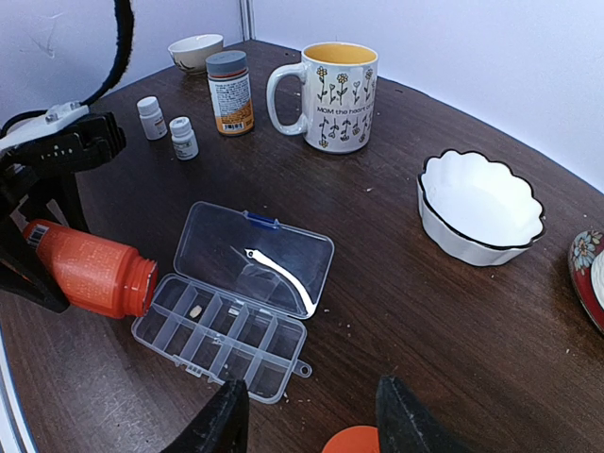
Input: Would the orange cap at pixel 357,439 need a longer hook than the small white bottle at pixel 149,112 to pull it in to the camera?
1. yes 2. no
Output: 2.
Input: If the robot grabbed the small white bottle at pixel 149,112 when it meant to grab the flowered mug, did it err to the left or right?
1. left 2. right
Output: 1.
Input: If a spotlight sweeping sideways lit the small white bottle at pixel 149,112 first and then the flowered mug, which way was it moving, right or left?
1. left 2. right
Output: 2.
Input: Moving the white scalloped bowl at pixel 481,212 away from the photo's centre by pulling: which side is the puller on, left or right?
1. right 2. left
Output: 1.
